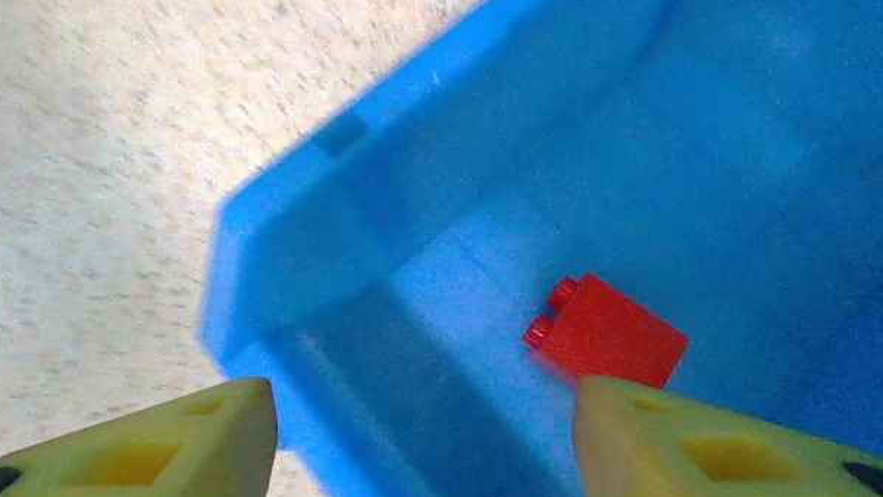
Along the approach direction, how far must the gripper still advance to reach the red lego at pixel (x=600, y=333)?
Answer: The red lego at pixel (x=600, y=333) is 7.7cm ahead.
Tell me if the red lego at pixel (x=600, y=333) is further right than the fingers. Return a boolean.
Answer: True
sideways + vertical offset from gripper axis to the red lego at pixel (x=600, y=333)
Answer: You'd move 5.8cm to the right and 5.0cm down.
